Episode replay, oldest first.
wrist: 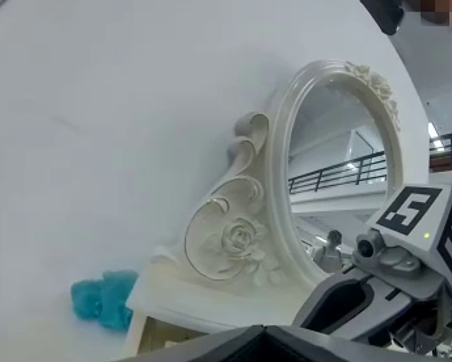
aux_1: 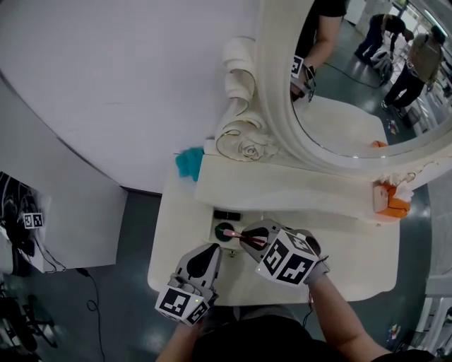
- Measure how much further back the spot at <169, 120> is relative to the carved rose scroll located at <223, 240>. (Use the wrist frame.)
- 7.4 cm
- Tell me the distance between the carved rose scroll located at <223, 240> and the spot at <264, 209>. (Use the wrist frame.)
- 9.6 cm
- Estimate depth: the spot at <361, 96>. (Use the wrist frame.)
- 55.8 cm
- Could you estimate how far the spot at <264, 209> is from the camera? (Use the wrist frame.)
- 34.6 cm
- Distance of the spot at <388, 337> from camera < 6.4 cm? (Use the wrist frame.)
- no
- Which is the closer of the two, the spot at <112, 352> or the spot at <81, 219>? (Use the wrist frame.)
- the spot at <112, 352>
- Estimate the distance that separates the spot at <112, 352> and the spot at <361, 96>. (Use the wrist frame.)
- 86.8 cm
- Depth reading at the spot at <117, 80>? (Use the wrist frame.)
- 35.8 cm
